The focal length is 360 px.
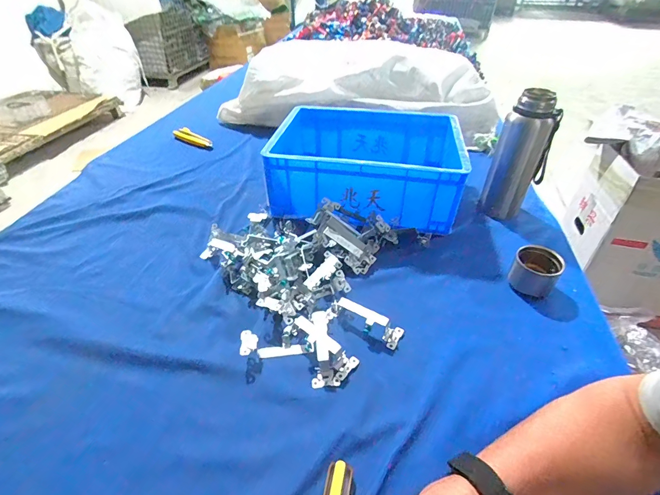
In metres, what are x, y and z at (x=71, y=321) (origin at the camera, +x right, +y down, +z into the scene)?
(-0.359, 0.103, 0.497)

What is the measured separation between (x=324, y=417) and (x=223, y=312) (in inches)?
8.09

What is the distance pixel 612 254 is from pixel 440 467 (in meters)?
1.067

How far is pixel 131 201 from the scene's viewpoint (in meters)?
0.720

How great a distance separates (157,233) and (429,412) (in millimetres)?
532

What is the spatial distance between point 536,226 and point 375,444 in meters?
0.501

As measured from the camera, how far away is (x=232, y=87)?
1114 mm

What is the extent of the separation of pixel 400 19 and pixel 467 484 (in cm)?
188.5

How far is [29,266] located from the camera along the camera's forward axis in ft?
1.910

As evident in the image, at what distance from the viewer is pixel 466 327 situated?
49.6cm

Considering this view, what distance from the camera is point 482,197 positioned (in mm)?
707

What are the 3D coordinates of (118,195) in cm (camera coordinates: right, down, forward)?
(-44.0, -10.8, 74.4)

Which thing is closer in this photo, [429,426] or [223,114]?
[429,426]

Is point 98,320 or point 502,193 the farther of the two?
point 502,193

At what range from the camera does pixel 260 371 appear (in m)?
0.435

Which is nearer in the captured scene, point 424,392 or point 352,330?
point 424,392

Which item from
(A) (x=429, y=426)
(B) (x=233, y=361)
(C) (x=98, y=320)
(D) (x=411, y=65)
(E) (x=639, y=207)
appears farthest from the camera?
(E) (x=639, y=207)

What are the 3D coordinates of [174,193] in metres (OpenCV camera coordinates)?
(-0.322, -0.112, 0.739)

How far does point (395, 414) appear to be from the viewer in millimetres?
408

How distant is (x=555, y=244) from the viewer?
0.622 m

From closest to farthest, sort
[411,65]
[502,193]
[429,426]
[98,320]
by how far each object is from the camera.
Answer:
[429,426] → [98,320] → [502,193] → [411,65]

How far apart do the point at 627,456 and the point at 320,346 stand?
0.979 feet

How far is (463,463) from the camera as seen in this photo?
299 mm
